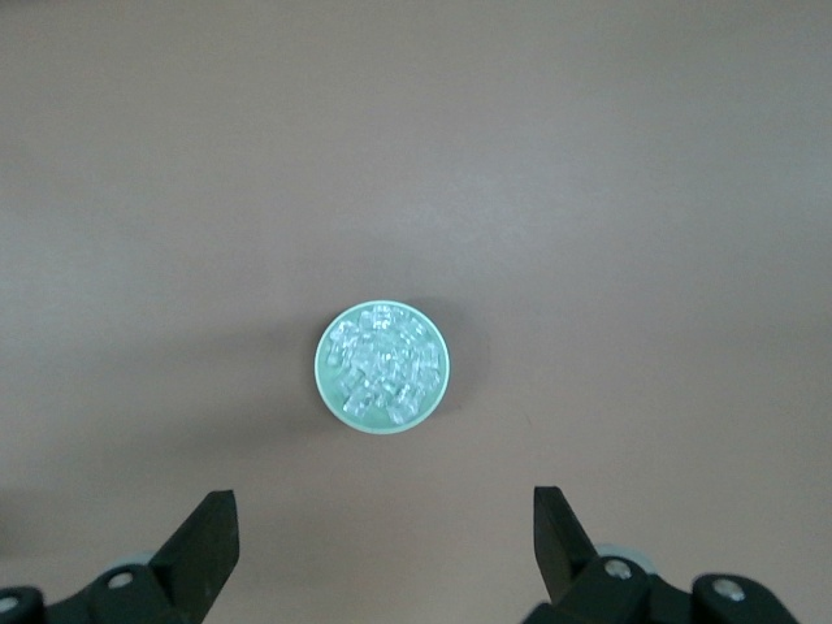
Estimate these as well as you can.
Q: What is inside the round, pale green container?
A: Small clear, shiny pieces
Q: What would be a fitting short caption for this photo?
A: Cup of clear pieces below a gripper
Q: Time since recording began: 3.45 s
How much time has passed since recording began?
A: 3.45 s
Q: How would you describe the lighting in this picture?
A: The lighting is soft and rather dim, with faint shadows on the surface.
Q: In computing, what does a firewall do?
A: It monitors network traffic and blocks connections that its rules don't allow.
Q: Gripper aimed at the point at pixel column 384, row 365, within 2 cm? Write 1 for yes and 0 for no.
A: 0
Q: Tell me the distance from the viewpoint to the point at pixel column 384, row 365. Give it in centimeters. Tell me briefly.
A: Roughly 52.9 cm from the viewpoint.
